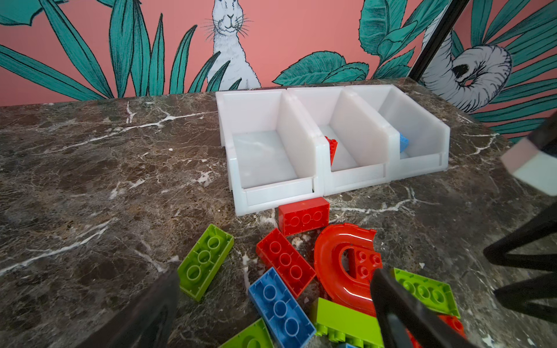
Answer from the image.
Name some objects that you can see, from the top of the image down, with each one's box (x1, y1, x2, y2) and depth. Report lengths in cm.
- white plastic bin: [346, 85, 450, 180], 35.2 cm
- white plastic bin: [287, 87, 399, 195], 32.6 cm
- white plastic bin: [216, 89, 329, 216], 34.0 cm
- red toy brick: [278, 197, 330, 236], 24.4 cm
- red toy brick: [314, 223, 382, 316], 20.9 cm
- green toy brick: [177, 224, 234, 302], 20.4 cm
- red toy brick: [256, 228, 316, 298], 22.4 cm
- blue toy brick: [248, 267, 316, 348], 17.7 cm
- green toy brick: [392, 268, 460, 318], 21.8 cm
- green toy brick: [310, 298, 384, 348], 17.4 cm

